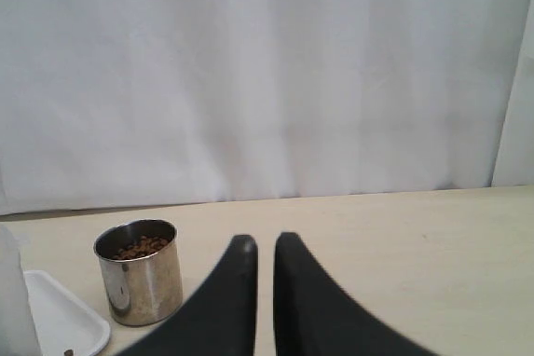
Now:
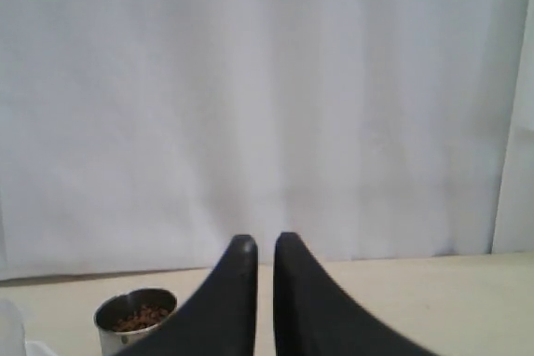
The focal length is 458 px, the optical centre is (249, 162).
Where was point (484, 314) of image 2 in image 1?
[480, 245]
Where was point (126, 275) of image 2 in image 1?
[125, 210]
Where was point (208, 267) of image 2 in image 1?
[207, 202]
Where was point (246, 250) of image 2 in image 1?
on the gripper
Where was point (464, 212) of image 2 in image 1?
[465, 146]
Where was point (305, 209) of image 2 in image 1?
[304, 144]
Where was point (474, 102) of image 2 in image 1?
[483, 31]
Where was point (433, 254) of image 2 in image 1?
[433, 188]
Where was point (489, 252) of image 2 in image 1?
[489, 185]
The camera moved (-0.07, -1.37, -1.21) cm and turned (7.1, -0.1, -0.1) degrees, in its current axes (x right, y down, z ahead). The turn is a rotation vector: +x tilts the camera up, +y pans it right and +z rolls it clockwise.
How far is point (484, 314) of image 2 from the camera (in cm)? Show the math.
Same point in image 1: (480, 245)
Lens distortion: small
With the camera's turn undone = (480, 245) rotated by (-7.1, 0.1, 0.1) degrees = (488, 306)
Disparity in y = 306 - 314 = -8 px, too small to triangulate
Estimated depth ≈ 58.2 cm
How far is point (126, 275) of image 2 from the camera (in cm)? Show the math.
Same point in image 1: (125, 210)
Lens distortion: small
With the camera's turn undone = (125, 210) rotated by (-7.1, 0.1, 0.1) degrees = (123, 268)
Disparity in y = 268 - 275 = -7 px, too small to triangulate
Estimated depth ≈ 74.4 cm
